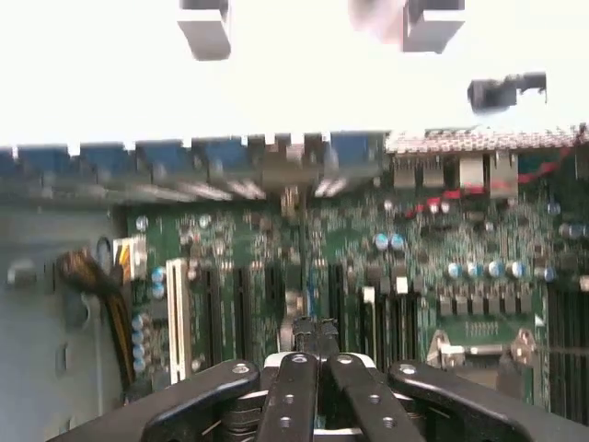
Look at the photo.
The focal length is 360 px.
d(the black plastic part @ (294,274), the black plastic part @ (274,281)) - 13 mm.
